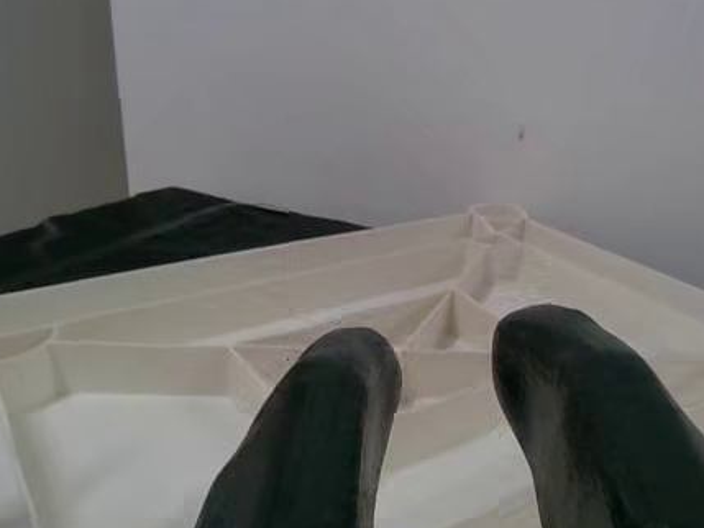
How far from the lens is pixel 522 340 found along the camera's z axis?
0.290ft

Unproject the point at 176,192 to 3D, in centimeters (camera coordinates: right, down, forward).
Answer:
(-20.3, -8.3, 79.0)

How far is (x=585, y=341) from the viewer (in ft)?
0.256

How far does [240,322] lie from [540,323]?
1.018ft

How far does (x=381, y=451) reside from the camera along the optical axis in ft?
0.270

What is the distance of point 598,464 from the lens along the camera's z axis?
6.2 centimetres

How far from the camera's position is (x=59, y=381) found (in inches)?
12.35

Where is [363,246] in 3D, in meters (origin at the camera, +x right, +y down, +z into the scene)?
(0.008, -0.011, 0.452)

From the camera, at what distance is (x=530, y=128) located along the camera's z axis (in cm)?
56.5

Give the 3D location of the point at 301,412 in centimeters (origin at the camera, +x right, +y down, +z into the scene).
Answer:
(-0.5, 1.5, 6.9)

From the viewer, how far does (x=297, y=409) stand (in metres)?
0.070

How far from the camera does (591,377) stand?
7.0 centimetres

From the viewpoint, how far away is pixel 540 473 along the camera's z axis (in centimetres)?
8.4
